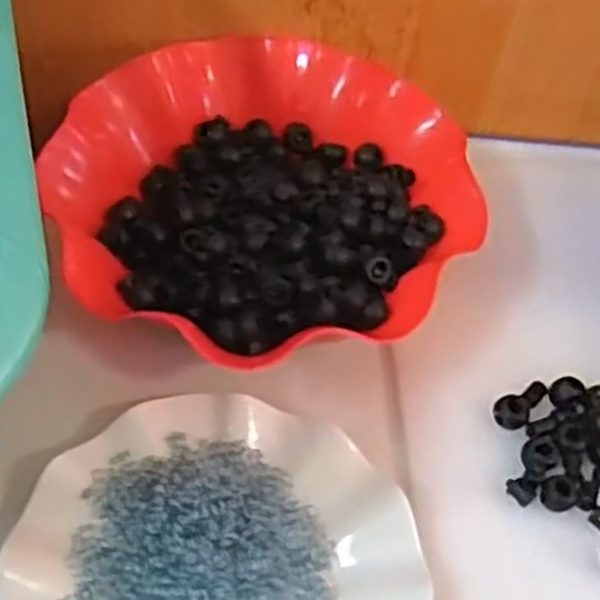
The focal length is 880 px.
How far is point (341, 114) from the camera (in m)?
0.460
